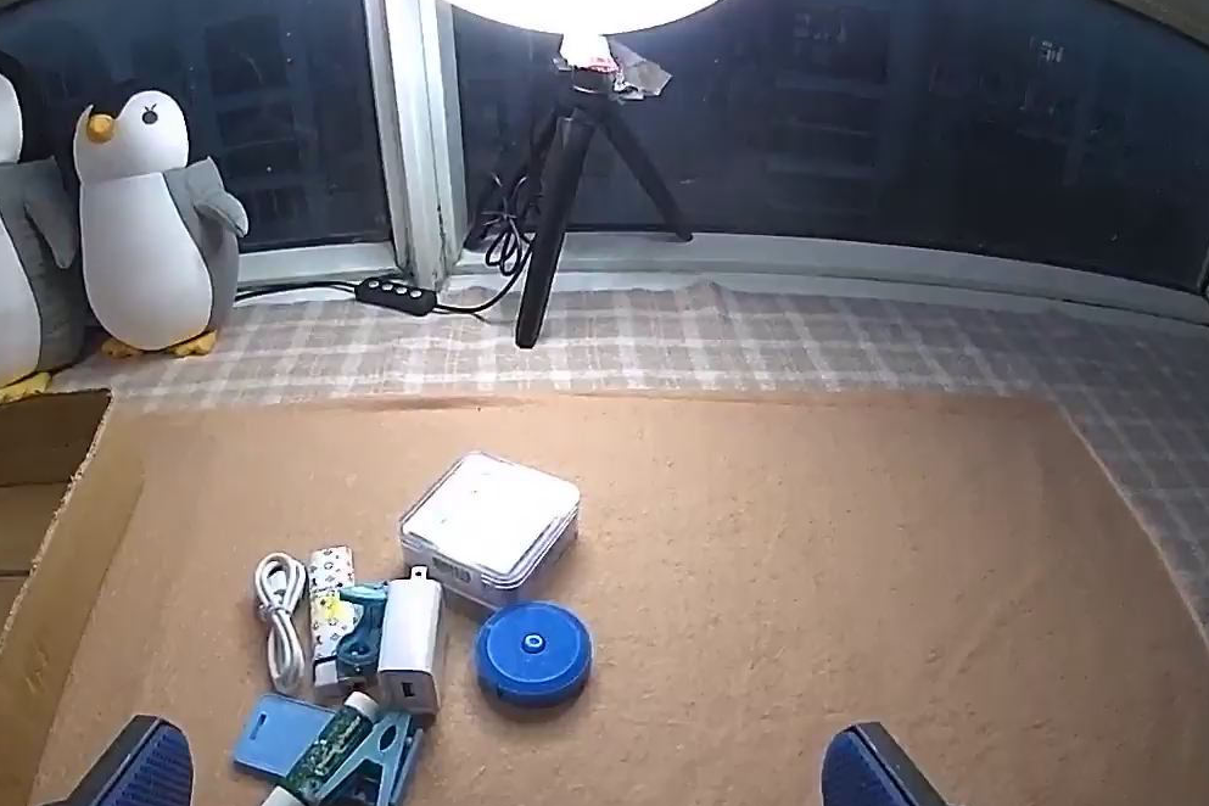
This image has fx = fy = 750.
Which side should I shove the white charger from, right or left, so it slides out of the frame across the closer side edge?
right
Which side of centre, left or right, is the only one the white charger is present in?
left
